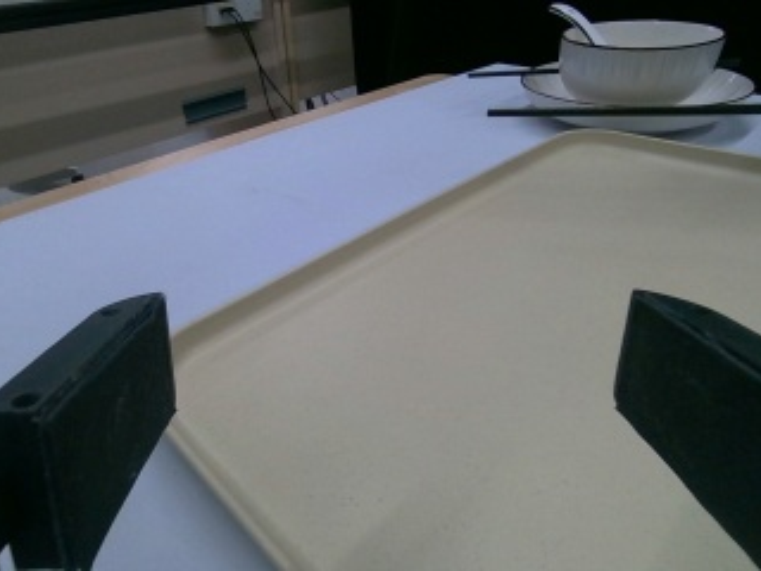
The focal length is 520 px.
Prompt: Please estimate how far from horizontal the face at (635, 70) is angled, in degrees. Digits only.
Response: 81

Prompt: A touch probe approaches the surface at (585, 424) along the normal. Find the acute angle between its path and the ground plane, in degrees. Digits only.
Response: 90

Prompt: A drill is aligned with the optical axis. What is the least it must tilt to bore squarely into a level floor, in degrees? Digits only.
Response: 56

